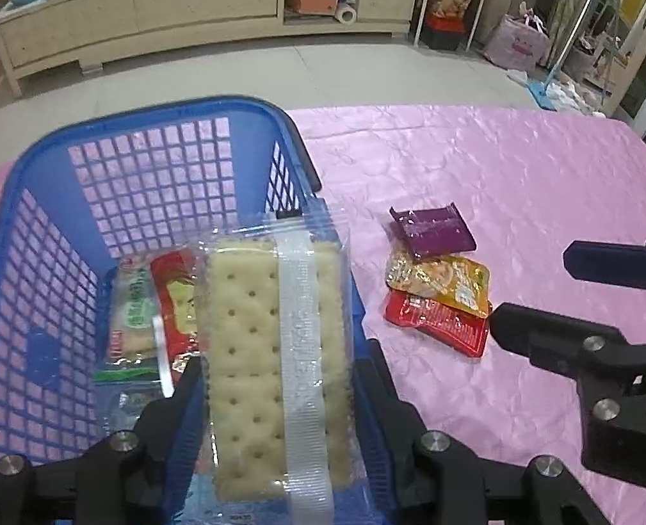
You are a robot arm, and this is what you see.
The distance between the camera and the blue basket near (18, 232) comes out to 171mm.
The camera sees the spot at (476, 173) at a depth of 410mm.
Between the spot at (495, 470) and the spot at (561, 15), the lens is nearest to the spot at (495, 470).
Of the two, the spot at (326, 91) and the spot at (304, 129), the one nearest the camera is the spot at (304, 129).
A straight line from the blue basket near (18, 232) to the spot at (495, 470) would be 239mm long.
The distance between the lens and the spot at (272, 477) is 94mm.
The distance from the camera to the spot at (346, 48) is 1424mm.
